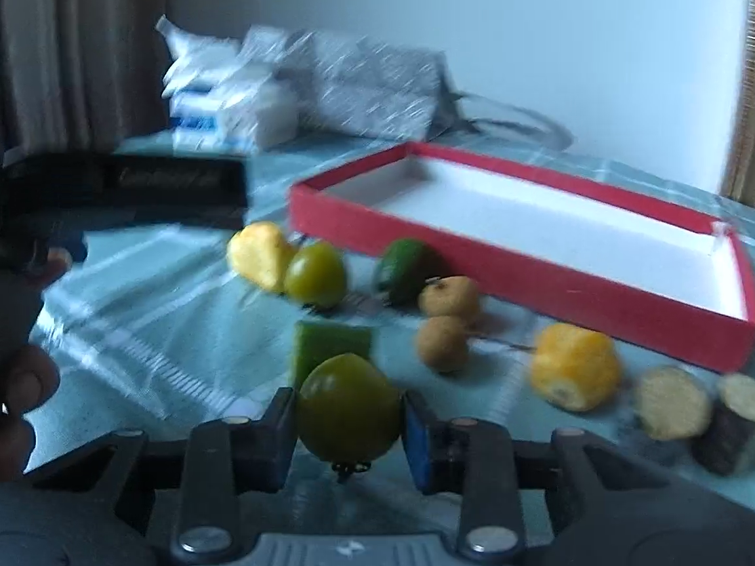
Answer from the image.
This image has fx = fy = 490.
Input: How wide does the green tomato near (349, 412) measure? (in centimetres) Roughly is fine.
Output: Roughly 3 cm.
